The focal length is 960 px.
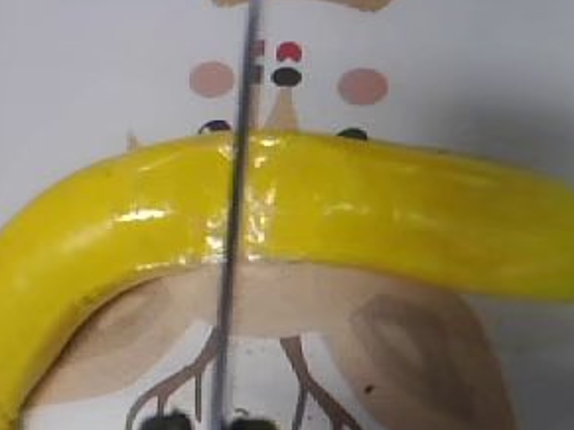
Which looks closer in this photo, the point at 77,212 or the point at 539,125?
the point at 77,212

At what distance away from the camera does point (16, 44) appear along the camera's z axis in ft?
0.948

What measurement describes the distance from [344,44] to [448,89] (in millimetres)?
31

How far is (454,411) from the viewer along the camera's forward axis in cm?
25.4

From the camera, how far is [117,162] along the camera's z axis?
246mm

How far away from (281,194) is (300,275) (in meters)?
0.036

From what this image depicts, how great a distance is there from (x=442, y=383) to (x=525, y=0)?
104 millimetres

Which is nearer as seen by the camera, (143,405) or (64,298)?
(64,298)

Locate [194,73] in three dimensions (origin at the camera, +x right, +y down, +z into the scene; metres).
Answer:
(-0.027, -0.041, 0.279)

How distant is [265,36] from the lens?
27.7 cm

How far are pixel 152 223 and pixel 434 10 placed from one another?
0.323 ft

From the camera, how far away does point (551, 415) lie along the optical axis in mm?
251

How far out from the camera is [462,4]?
27.0cm

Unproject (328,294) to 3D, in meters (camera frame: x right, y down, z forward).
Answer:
(0.011, 0.022, 0.262)

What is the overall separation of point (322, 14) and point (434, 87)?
0.038m

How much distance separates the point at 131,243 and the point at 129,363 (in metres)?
0.045

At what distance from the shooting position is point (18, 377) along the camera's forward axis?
0.831 ft

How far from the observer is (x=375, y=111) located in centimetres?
27.0

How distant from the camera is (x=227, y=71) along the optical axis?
0.911 ft

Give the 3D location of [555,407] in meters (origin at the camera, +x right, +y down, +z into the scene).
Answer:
(0.067, 0.048, 0.251)
